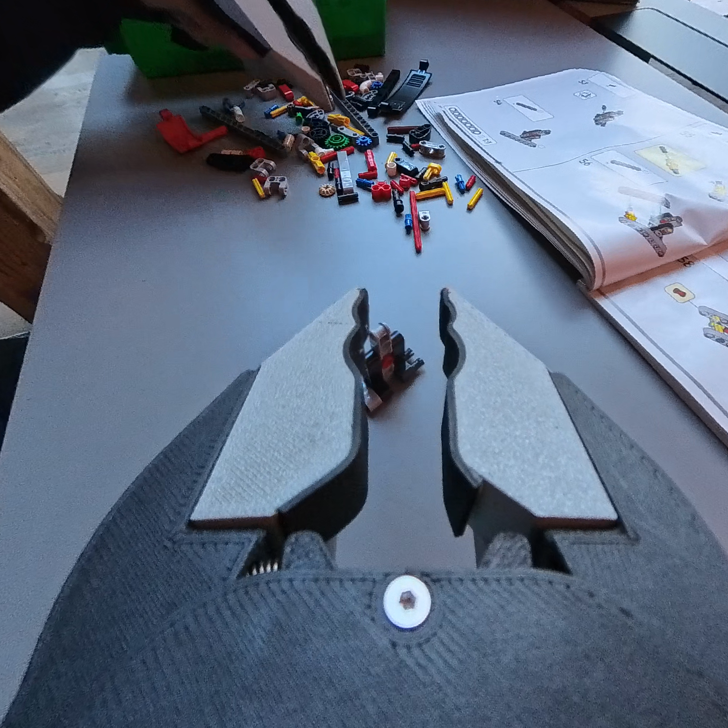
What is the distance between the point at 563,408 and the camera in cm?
8.2

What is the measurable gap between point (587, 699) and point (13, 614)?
0.737 feet

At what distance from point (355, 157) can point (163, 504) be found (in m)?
0.329

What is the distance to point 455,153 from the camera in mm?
319

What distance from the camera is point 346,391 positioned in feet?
0.296

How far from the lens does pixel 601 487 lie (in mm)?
66

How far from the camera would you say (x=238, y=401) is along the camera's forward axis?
0.295 ft

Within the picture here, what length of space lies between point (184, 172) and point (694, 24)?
2.047 ft

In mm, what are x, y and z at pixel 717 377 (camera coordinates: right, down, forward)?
(188, 6, 189)

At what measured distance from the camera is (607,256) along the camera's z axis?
215 mm

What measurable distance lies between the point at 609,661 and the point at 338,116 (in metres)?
0.404

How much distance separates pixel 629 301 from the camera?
8.65 inches

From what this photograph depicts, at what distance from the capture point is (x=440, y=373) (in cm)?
21.6

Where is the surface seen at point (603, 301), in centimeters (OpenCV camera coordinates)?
(14.7, -3.9, 22.2)

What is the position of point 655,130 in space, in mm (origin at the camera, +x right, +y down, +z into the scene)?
(246, -197, 288)

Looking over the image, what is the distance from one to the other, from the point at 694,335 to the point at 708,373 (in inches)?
0.99

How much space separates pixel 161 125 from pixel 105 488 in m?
0.317

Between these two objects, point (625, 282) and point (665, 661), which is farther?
point (625, 282)

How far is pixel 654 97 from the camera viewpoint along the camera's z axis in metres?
0.315
